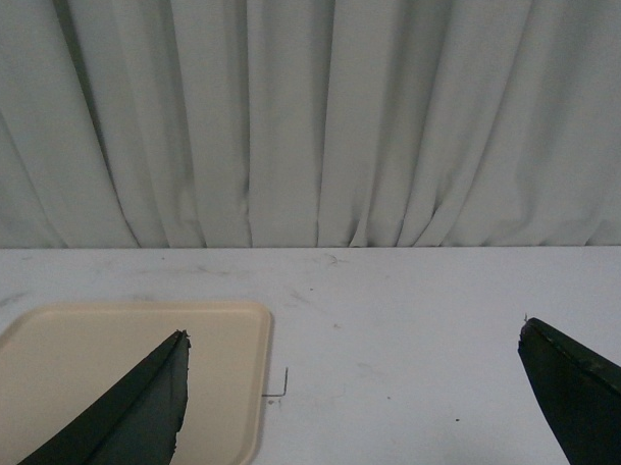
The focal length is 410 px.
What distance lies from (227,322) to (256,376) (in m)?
0.093

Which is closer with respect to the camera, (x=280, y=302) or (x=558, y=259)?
(x=280, y=302)

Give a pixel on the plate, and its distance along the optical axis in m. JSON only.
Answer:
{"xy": [102, 345], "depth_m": 0.452}

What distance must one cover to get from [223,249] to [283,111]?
0.792ft

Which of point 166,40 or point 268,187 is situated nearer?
point 166,40

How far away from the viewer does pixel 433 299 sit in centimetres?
52.7

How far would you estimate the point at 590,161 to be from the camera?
1.778 ft

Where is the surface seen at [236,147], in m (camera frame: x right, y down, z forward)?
(-0.096, -0.110, 0.524)

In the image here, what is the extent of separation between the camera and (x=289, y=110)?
501mm

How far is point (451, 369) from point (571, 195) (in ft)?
1.084

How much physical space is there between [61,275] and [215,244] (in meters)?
0.222

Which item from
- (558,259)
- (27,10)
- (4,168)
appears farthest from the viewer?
(558,259)

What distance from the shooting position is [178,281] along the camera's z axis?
0.558 meters

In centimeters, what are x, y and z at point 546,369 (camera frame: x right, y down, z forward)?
(5.2, 3.0, 8.9)

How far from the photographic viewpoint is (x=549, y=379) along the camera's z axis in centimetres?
8.8

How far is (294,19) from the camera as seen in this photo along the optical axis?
1.464 feet

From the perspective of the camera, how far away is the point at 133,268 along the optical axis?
0.586 metres

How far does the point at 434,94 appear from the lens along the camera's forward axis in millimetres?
487
